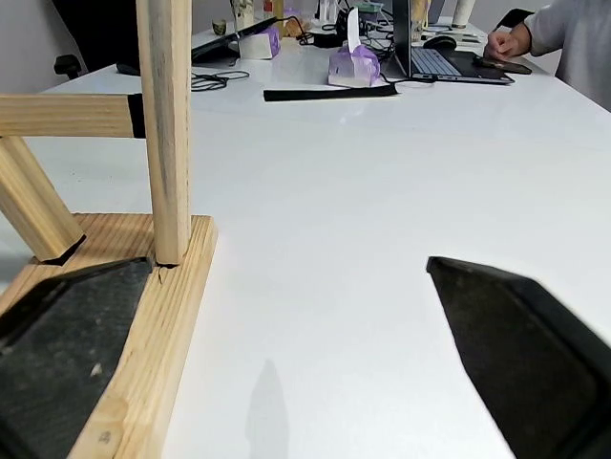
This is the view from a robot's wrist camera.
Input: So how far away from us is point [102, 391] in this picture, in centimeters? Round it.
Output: 7 centimeters.
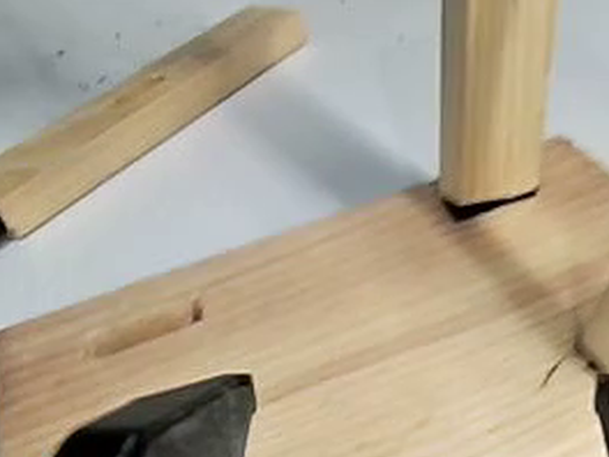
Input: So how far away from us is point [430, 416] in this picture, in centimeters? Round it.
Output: 19 centimeters.
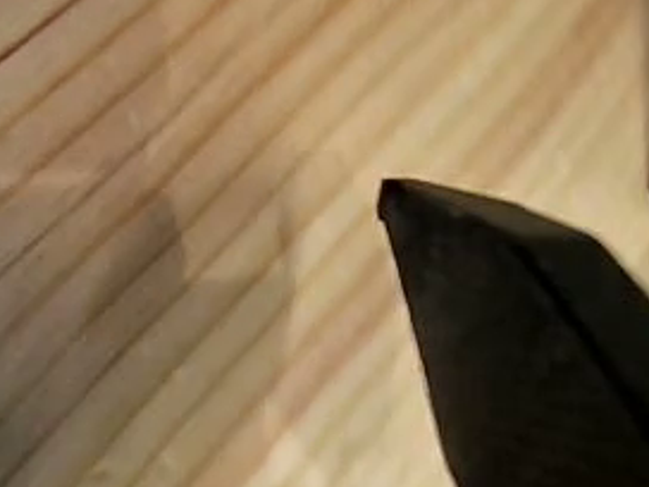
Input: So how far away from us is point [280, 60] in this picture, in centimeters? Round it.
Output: 13 centimeters.
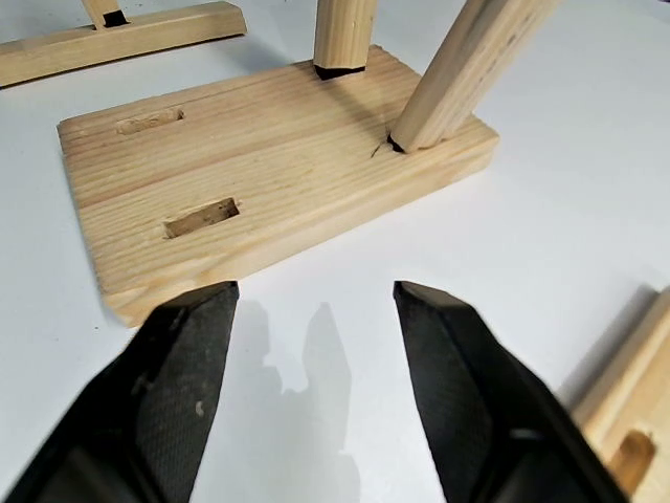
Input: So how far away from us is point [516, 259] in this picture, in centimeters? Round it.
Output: 18 centimeters.
